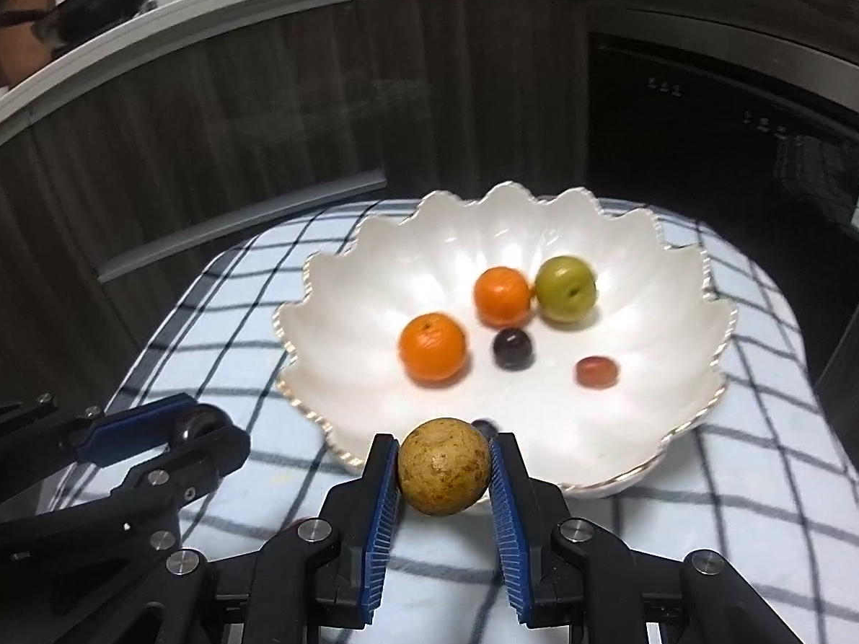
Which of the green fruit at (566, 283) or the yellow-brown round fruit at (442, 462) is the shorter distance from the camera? the yellow-brown round fruit
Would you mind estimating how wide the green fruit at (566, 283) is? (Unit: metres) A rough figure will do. 0.04 m
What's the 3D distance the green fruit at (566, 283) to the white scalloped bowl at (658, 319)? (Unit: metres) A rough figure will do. 0.07 m
